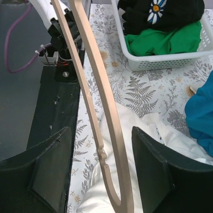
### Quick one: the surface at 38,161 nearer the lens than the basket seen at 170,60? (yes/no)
yes

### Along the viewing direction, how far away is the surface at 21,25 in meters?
0.62 m

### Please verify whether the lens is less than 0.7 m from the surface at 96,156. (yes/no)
yes

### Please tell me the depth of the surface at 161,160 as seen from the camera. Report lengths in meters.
0.08 m

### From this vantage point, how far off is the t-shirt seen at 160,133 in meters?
0.46 m

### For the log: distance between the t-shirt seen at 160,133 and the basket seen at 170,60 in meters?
0.19 m

